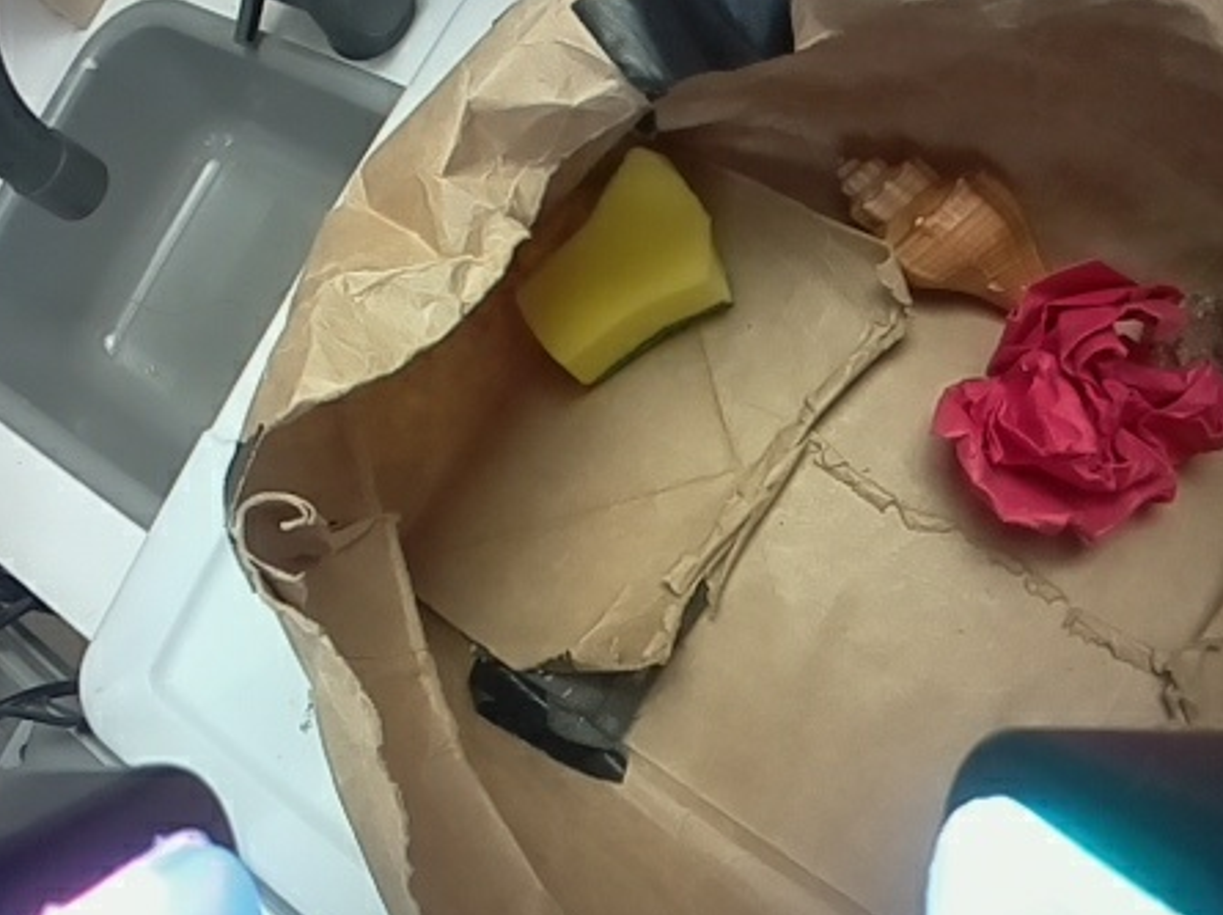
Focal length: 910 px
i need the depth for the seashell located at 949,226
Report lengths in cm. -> 21.6 centimeters
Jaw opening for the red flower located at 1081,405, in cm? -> 5.4 centimeters
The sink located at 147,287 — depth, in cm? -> 42.6 centimeters
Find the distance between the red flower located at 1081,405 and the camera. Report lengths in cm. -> 18.4 centimeters
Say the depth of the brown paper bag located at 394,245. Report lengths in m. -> 0.173 meters
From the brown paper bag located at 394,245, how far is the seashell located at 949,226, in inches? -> 5.3 inches
